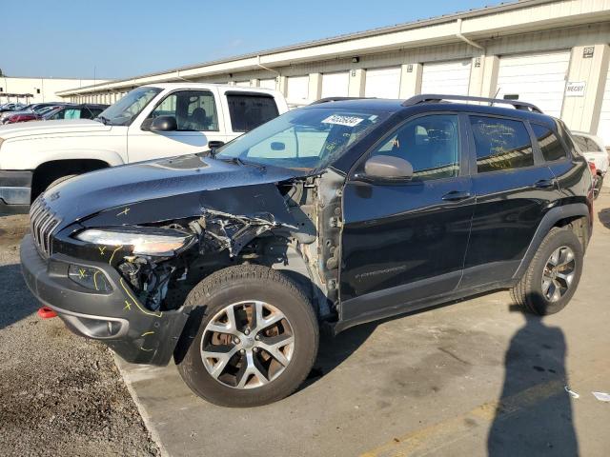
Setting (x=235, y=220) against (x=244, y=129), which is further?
(x=244, y=129)

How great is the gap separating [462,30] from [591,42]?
12.3 ft

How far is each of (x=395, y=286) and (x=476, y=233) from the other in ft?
2.75

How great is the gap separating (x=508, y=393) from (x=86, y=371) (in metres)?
2.82

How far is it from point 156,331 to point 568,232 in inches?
150

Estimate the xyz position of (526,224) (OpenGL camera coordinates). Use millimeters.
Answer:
(1853, 36, -4195)

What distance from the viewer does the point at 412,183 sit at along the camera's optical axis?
11.4ft

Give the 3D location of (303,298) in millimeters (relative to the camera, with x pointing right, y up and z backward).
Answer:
(-9, -418, -2994)

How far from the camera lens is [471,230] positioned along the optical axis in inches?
149

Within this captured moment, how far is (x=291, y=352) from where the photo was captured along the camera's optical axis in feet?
9.84

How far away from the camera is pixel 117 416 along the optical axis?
9.50ft

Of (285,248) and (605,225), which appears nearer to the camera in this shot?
(285,248)

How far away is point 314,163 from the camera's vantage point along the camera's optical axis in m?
3.47

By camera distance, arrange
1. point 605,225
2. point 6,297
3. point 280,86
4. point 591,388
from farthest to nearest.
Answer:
point 280,86, point 605,225, point 6,297, point 591,388

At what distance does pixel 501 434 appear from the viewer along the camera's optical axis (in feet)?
9.39

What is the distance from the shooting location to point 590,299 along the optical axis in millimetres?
5297

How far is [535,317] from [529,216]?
1093 millimetres

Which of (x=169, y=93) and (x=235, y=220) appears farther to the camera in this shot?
(x=169, y=93)

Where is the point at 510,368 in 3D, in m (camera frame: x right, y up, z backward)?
(1.50, -1.03, -3.67)

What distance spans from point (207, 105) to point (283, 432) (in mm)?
5200

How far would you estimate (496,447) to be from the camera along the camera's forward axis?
275 cm

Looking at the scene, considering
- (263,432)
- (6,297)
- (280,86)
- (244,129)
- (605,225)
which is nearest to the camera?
(263,432)

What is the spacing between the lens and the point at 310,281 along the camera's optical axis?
331cm
